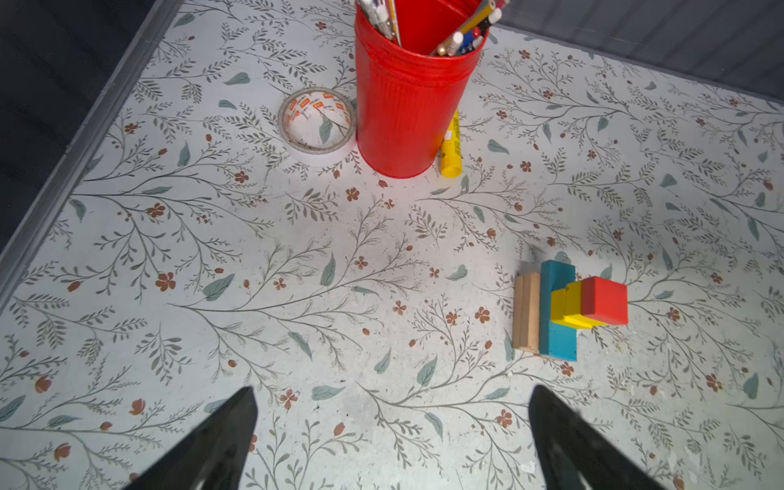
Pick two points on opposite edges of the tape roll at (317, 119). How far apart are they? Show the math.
Physical size: about 9.7 cm
Opposite edges: (317, 87), (317, 166)
Apparent size = 166 - 87 = 79 px
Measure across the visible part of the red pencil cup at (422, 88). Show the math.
Physical size: about 9.8 cm
Opposite edges: (357, 89), (464, 88)
Apparent size = sqrt((464 - 357)^2 + (89 - 88)^2) = 107 px
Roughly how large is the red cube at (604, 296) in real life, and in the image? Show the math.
Physical size: about 3.3 cm
Opposite edges: (604, 279), (604, 322)
Apparent size = 322 - 279 = 43 px
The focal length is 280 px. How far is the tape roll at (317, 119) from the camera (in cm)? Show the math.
Depth = focal length * physical size / apparent size = 280 * 9.7 / 79 = 34.4 cm
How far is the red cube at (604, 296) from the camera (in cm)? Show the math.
Depth = focal length * physical size / apparent size = 280 * 3.3 / 43 = 21.5 cm
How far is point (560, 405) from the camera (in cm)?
8.1
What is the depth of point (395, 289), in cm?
30.3
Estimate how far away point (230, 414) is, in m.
0.08
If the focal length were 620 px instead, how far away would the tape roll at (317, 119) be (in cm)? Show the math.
Depth = focal length * physical size / apparent size = 620 * 9.7 / 79 = 76.1 cm
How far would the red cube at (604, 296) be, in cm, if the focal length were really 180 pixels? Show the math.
Depth = focal length * physical size / apparent size = 180 * 3.3 / 43 = 13.8 cm
